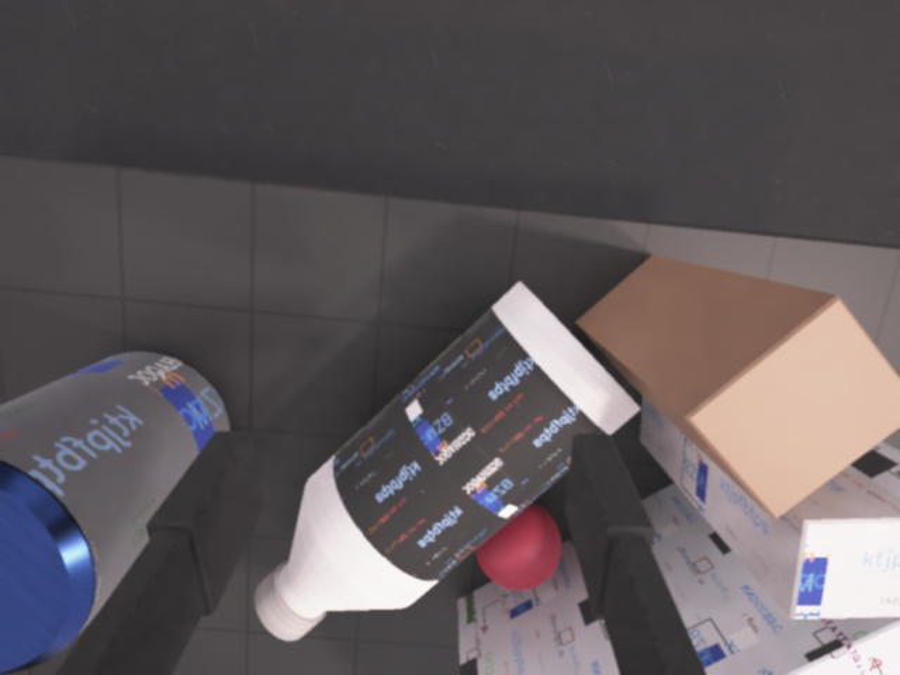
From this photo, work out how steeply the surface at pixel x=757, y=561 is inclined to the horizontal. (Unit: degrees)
About 90 deg
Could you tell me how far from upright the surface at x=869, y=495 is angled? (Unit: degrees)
About 0 deg
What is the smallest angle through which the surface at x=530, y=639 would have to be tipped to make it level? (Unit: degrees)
About 90 deg
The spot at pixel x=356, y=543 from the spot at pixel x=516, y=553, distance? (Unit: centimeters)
About 7 cm
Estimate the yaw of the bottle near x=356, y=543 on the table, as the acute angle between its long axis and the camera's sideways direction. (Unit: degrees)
About 44 deg
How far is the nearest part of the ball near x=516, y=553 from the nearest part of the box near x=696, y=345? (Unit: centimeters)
About 7 cm
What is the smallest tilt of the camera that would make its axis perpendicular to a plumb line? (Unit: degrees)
About 77 deg
